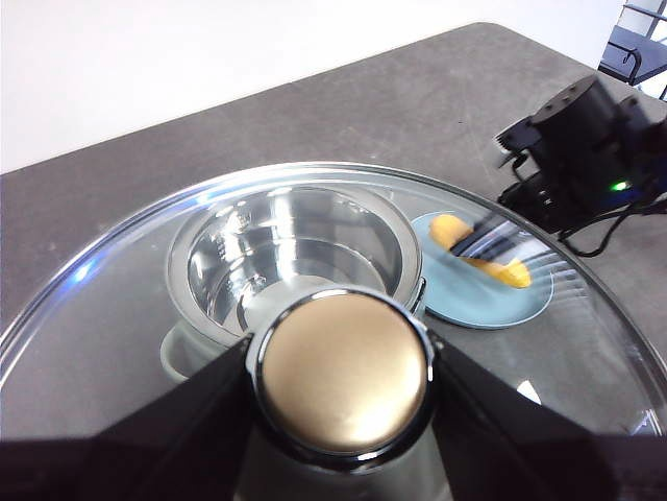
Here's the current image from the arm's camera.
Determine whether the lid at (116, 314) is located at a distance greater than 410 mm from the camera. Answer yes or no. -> Yes
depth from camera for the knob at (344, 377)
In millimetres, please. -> About 97 mm from the camera.
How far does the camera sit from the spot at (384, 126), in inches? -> Looks like 32.6 in.
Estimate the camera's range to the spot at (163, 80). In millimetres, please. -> Looks like 796 mm.
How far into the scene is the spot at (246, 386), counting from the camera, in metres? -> It's 0.109 m away.
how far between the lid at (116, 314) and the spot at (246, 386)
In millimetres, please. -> It comes to 506 mm.
